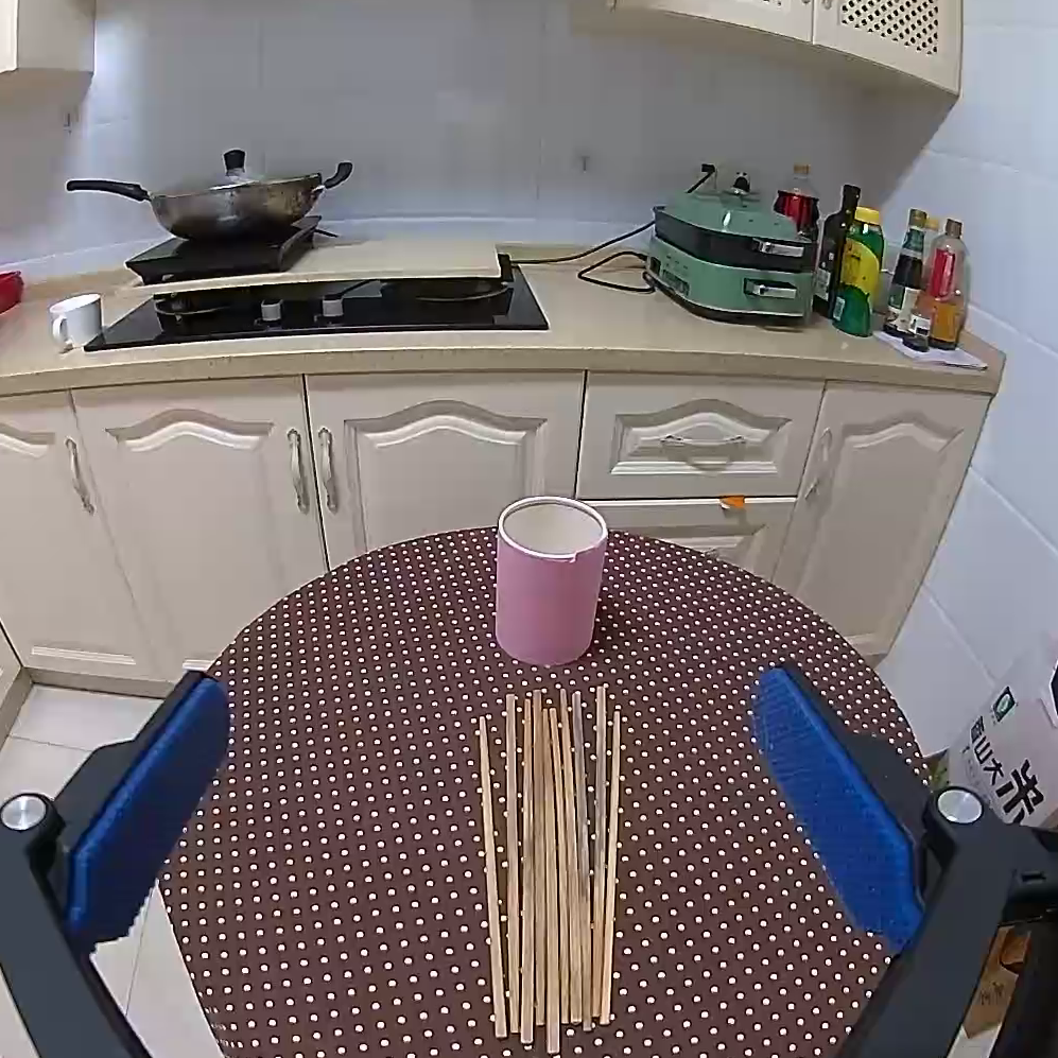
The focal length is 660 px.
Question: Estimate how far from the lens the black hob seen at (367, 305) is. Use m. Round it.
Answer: 1.04

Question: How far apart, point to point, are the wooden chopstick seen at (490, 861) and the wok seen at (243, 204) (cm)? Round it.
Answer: 100

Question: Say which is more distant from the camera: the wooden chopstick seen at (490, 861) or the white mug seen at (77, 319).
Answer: white mug

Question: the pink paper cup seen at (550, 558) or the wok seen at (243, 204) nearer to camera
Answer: pink paper cup

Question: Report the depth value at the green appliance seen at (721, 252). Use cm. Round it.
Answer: 99

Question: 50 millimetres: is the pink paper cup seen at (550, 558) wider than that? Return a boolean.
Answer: true

